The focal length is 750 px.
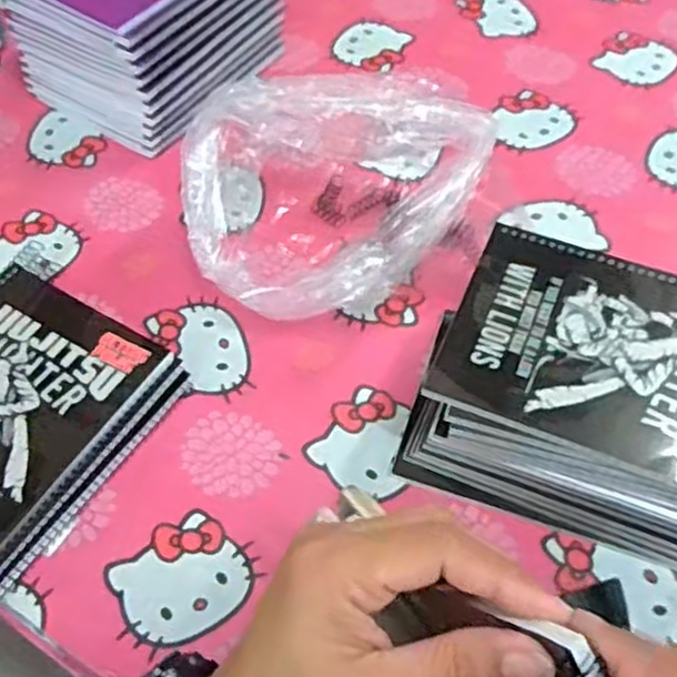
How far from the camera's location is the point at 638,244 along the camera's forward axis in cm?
63.4

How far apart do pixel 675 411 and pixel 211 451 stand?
28.3 centimetres

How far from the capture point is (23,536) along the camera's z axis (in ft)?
1.408

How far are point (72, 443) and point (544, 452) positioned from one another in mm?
287

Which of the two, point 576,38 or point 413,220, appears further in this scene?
point 576,38

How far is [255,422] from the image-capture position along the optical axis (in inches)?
20.24

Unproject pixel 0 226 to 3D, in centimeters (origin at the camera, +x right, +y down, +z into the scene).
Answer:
(-27.9, -9.2, 60.5)

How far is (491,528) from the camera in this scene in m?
0.478

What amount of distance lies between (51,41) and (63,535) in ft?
1.426

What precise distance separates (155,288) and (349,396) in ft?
0.579

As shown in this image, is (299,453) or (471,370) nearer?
(471,370)

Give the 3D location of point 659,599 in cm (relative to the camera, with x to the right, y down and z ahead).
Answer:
(19.1, 15.7, 45.8)

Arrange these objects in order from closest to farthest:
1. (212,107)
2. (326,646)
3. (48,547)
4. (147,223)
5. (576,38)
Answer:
1. (326,646)
2. (48,547)
3. (212,107)
4. (147,223)
5. (576,38)

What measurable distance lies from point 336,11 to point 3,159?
14.87 inches

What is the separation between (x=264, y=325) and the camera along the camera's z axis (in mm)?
568

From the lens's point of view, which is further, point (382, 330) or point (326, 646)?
point (382, 330)

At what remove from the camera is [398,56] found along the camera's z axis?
2.543 ft

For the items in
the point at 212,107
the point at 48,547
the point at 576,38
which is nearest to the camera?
the point at 48,547

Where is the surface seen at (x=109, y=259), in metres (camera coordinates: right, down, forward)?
(-0.185, -0.064, 0.598)

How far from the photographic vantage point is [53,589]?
1.430 feet

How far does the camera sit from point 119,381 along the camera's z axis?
494 mm

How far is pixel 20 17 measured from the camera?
0.645m

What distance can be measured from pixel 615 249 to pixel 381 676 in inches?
19.29
